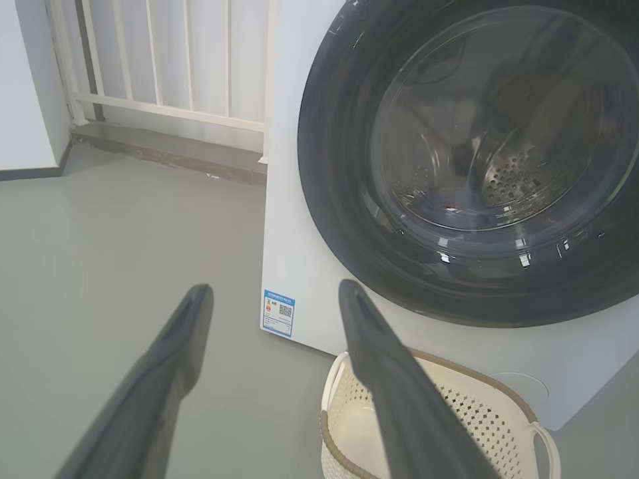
Query: Where along the depth axis is the white railing at (189, 60), counting from the camera?
Result: approximately 102.7 centimeters
Query: Where along the depth axis is the surface at (119, 287), counting from the camera?
Result: approximately 73.4 centimeters
Query: Where along the depth axis is the surface at (638, 68), counting from the camera?
Result: approximately 31.6 centimeters
